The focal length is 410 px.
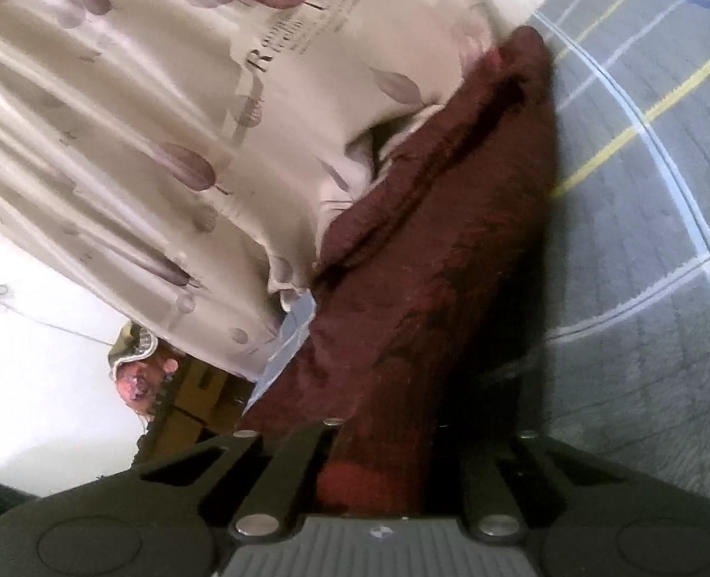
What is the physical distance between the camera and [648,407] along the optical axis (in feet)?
0.33

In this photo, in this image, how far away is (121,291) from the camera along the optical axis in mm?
1324

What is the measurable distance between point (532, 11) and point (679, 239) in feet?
1.72

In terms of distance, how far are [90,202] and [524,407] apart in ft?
4.19

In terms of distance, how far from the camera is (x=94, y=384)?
1.56m

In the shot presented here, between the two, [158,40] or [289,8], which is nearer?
[289,8]

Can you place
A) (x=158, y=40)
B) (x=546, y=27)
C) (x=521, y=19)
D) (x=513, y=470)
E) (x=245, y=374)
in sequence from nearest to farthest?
(x=513, y=470) → (x=546, y=27) → (x=521, y=19) → (x=158, y=40) → (x=245, y=374)

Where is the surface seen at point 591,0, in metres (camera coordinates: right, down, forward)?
(0.252, -0.325, 0.311)

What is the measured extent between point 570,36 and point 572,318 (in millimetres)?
346

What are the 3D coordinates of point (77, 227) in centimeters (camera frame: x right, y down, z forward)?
(-92.9, -21.3, 112.3)

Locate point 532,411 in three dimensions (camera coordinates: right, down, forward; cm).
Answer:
(7.3, 5.1, 15.3)

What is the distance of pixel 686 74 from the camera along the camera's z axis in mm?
144

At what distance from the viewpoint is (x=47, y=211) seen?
1111 millimetres

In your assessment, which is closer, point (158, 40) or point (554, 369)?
point (554, 369)

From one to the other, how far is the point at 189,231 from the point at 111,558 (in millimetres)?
986

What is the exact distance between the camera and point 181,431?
4.224 feet

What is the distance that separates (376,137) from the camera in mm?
671

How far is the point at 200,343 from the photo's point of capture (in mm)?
1380

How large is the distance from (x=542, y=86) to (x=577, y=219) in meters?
0.18

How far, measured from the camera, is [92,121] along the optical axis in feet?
2.17

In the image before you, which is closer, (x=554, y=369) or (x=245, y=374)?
(x=554, y=369)

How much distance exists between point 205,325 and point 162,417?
36.6 cm

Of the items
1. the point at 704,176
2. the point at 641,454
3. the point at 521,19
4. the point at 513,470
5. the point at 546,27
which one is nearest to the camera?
the point at 513,470
